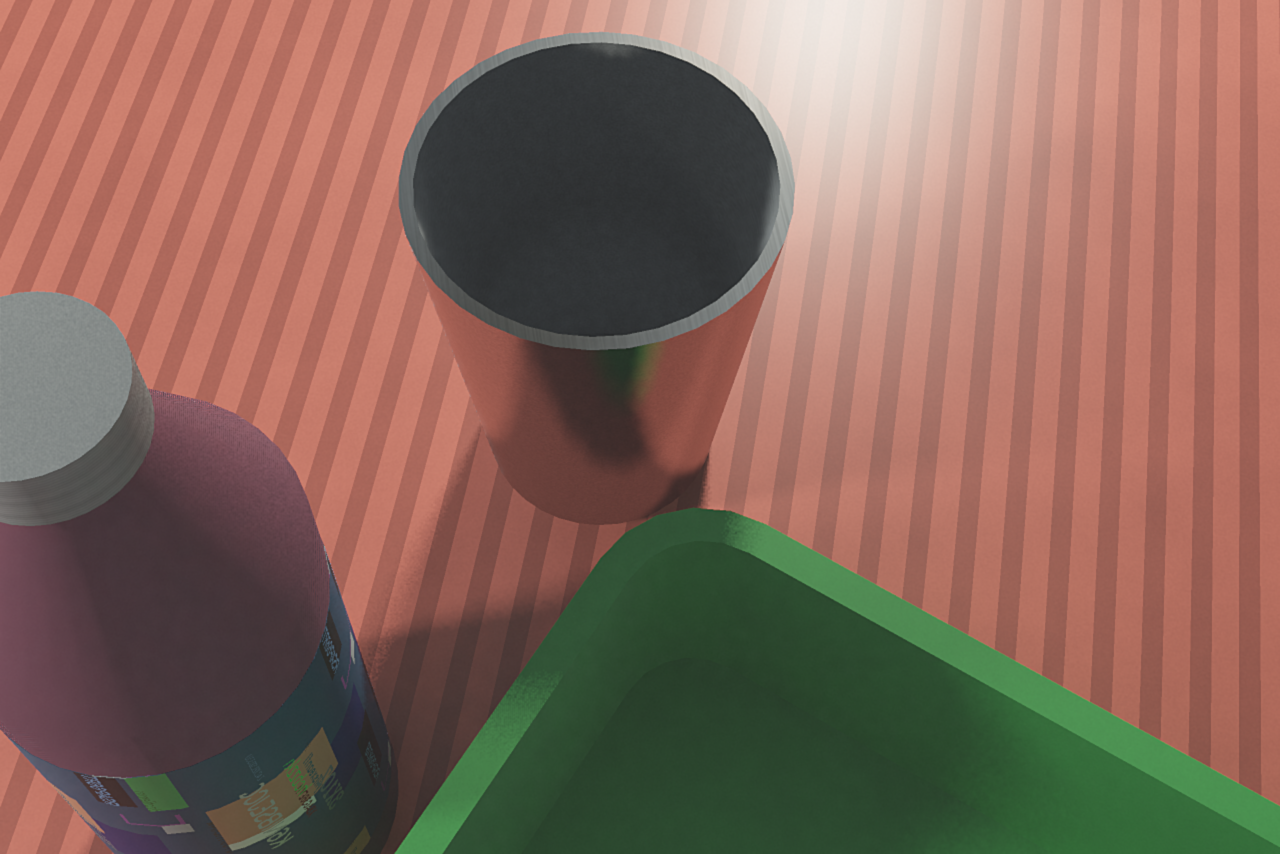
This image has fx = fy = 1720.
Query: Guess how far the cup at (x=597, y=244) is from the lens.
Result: around 42.0 cm
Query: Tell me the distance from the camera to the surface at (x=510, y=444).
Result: around 39.4 cm
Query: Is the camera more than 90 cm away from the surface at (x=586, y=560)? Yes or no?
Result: no
